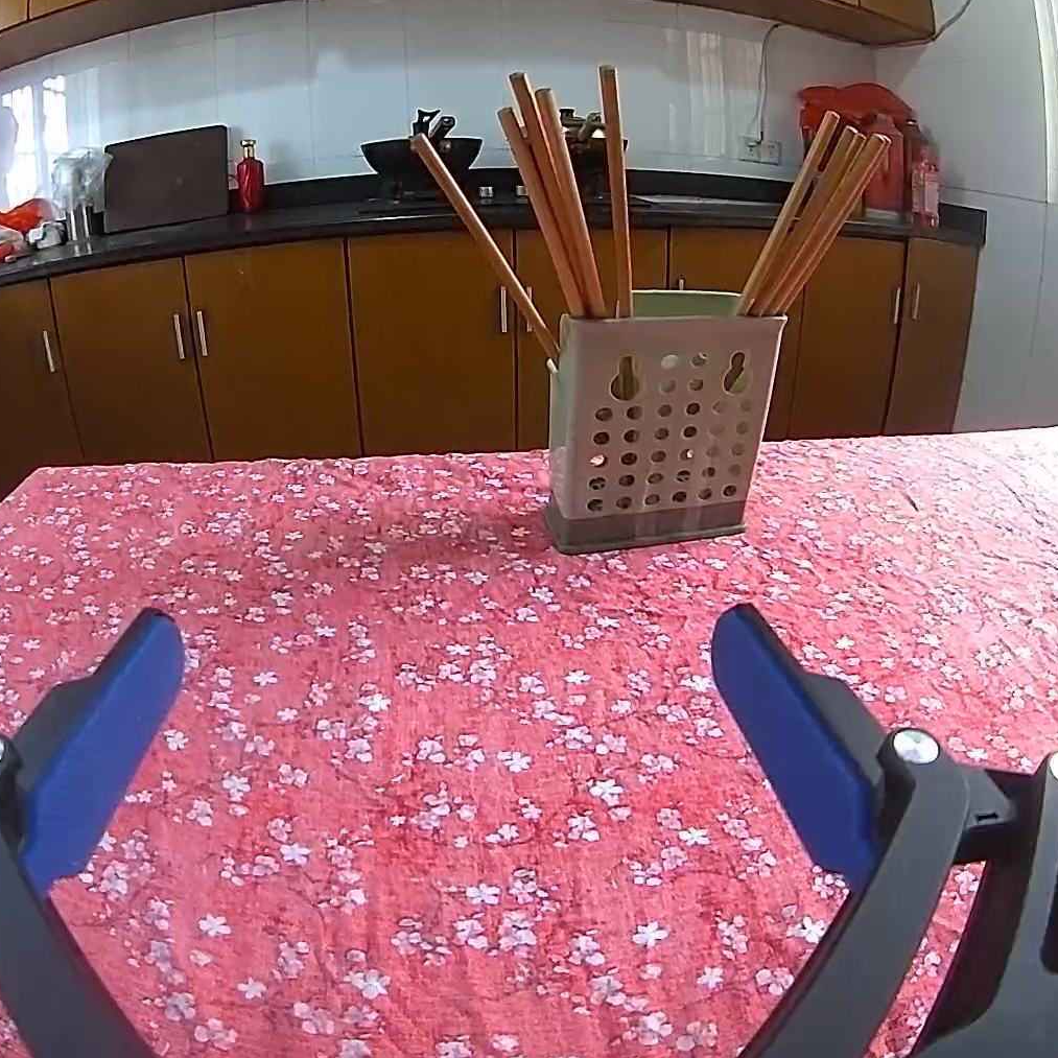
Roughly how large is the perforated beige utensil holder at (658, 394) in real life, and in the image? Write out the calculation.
True size ≈ 15.3 cm
Edges: (660, 542), (669, 292)
Size in the image = √((669 − 660)² + (542 − 292)²) = 250 px
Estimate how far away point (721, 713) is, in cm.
24.5
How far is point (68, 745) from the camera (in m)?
0.069
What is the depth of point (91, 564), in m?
0.365
